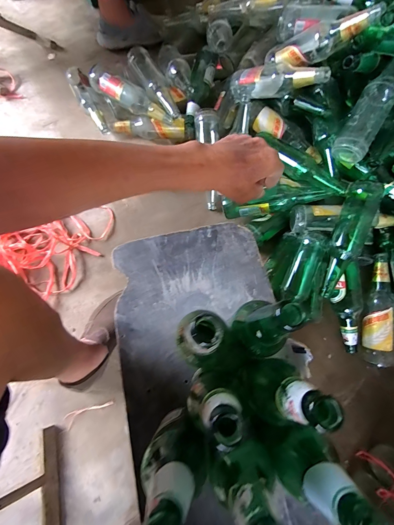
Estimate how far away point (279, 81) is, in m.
0.595
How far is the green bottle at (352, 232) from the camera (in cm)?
57.6
